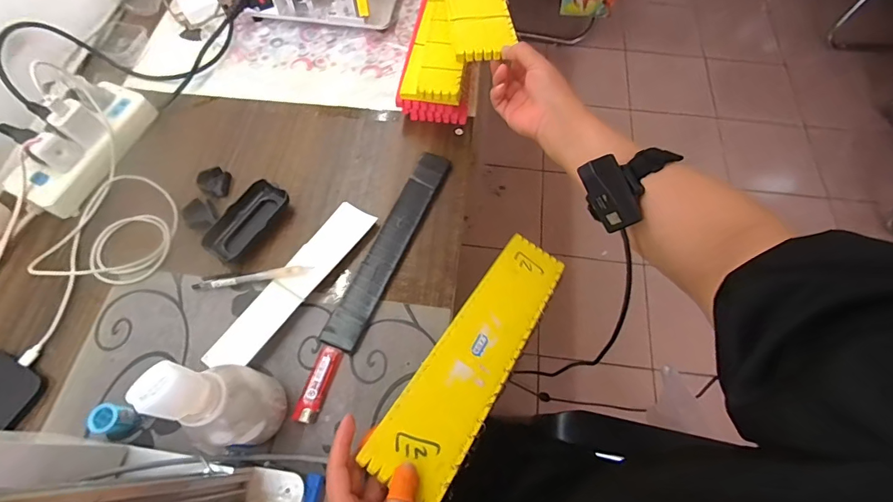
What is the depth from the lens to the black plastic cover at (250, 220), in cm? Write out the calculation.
Opposite edges: (277, 186), (214, 255)
Real span across the line of sight ≈ 11.8 cm
Span in the image = sqrt((277 - 214)^2 + (255 - 186)^2) = 93 px
Focal length ≈ 420 px
Depth = focal length * real span / span in the image = 420 * 11.8 / 93 = 53.3 cm
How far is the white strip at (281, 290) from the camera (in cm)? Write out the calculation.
Opposite edges: (361, 210), (219, 365)
Real span across the line of sight ≈ 24.7 cm
Span in the image = sqrt((361 - 219)^2 + (365 - 210)^2) = 210 px
Depth = focal length * real span / span in the image = 420 * 24.7 / 210 = 49.4 cm
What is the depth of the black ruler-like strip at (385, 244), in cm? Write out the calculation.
Opposite edges: (437, 154), (334, 347)
Real span across the line of sight ≈ 27.1 cm
Span in the image = sqrt((437 - 334)^2 + (347 - 154)^2) = 219 px
Depth = focal length * real span / span in the image = 420 * 27.1 / 219 = 52.0 cm
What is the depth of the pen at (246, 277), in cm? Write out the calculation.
Opposite edges: (192, 286), (312, 268)
Real span across the line of sight ≈ 14.4 cm
Span in the image = sqrt((312 - 192)^2 + (286 - 268)^2) = 121 px
Depth = focal length * real span / span in the image = 420 * 14.4 / 121 = 50.0 cm
